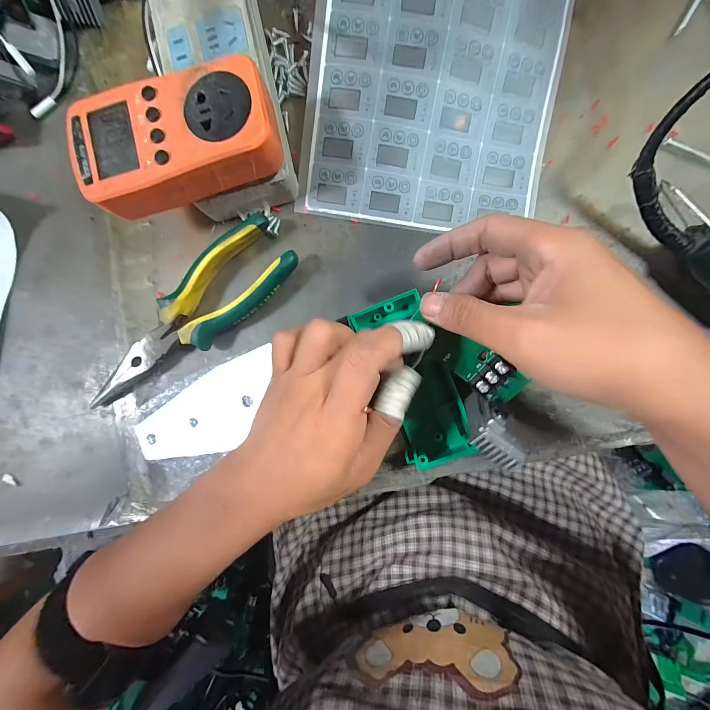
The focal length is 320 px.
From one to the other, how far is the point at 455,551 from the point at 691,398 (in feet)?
0.788

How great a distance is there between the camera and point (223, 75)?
7.47 inches

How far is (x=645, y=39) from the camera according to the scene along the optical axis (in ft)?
0.806

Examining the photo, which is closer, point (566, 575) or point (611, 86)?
point (611, 86)

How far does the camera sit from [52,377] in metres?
0.264

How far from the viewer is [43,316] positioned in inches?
10.56

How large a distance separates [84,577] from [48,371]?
16.7cm

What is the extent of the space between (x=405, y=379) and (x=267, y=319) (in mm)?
133

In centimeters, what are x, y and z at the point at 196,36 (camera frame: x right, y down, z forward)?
(-11.5, -23.1, 23.0)

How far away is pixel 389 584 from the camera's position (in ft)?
0.965

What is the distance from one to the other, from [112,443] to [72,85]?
30.5 cm

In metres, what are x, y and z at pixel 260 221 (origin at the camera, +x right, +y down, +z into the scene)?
(-0.070, -0.100, 0.237)

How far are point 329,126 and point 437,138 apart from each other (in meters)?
0.080

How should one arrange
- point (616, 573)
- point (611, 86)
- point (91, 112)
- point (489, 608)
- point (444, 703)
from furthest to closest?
point (616, 573)
point (489, 608)
point (611, 86)
point (91, 112)
point (444, 703)

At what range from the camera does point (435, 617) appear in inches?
8.73

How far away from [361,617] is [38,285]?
0.404 m

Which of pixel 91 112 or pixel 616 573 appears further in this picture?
pixel 616 573

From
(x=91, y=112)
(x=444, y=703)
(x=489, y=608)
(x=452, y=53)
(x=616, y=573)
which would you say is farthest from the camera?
(x=616, y=573)

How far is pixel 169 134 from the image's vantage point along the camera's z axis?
19.1cm

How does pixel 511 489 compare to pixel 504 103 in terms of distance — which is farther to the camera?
pixel 511 489

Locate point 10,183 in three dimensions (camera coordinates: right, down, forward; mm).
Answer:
(-297, -149, 275)

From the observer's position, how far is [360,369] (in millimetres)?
147

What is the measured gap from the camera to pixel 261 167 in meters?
0.205
